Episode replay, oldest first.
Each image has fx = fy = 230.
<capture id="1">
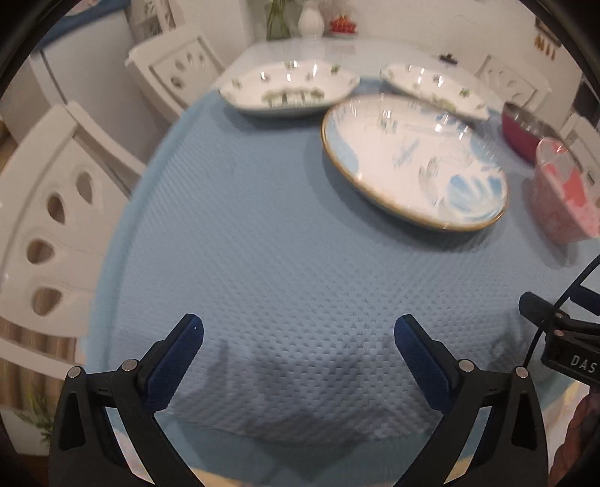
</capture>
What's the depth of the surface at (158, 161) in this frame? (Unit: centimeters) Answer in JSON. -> {"result_cm": 23.0}
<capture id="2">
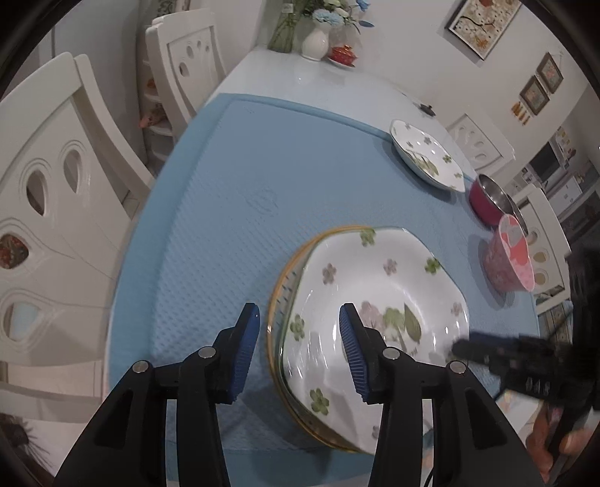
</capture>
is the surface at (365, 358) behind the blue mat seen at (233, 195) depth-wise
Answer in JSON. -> {"result": false}
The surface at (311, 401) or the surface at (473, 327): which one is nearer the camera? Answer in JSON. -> {"result": "surface at (311, 401)"}
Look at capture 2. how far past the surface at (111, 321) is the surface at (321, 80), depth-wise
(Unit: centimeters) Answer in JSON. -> {"result_cm": 35.8}
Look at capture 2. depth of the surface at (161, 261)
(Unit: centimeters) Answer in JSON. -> {"result_cm": 16.1}
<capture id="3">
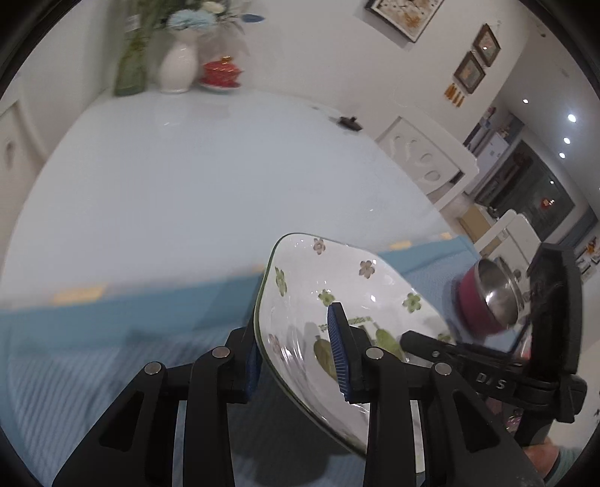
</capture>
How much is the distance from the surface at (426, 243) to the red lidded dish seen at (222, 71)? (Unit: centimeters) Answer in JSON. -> {"result_cm": 56.6}
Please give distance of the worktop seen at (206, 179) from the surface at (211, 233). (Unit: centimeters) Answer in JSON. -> {"result_cm": 8.3}
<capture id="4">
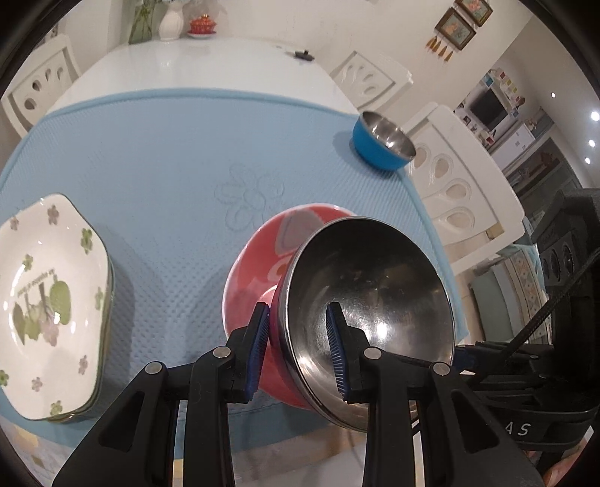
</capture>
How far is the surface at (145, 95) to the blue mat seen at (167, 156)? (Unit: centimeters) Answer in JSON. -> {"result_cm": 18.2}
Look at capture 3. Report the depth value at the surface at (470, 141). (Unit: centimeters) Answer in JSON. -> {"result_cm": 310.2}
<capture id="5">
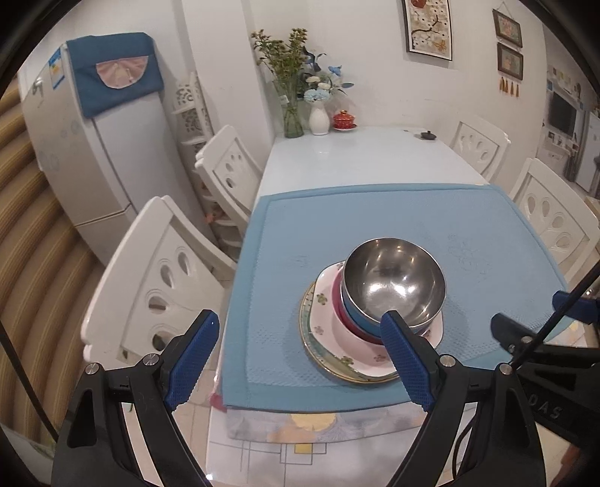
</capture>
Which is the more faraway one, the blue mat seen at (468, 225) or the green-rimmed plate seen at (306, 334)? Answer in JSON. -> {"result": "blue mat"}
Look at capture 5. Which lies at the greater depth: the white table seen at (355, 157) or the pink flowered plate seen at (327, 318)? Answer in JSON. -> {"result": "white table"}
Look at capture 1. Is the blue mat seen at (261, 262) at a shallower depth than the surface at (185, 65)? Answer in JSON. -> {"result": true}
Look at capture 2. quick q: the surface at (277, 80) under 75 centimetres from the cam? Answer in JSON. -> {"result": true}
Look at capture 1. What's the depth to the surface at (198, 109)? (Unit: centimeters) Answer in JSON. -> {"result_cm": 28.4}
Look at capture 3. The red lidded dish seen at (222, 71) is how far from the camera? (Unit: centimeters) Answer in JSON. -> {"result_cm": 39.9}
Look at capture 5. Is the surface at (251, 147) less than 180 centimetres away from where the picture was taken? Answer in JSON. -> {"result": true}
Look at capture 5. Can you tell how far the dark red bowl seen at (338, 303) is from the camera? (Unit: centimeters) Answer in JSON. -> {"result_cm": 23.2}
